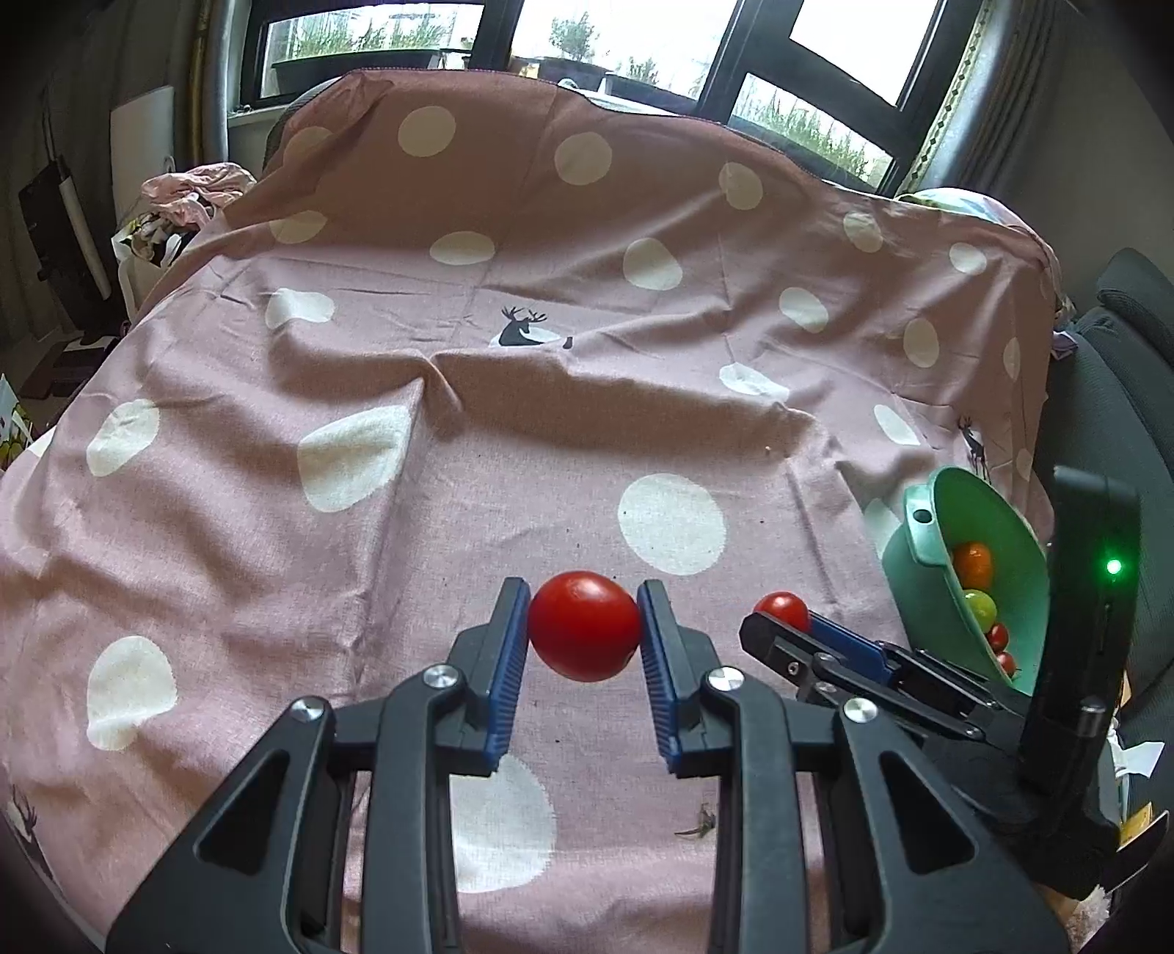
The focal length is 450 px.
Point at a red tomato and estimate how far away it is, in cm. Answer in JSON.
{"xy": [585, 624], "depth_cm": 10.3}
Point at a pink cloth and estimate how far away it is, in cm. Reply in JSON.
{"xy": [303, 478], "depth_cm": 19.6}
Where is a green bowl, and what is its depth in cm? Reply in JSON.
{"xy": [955, 508], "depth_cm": 26.8}
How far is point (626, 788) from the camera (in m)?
0.157
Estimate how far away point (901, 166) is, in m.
0.859
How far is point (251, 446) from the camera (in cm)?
19.9
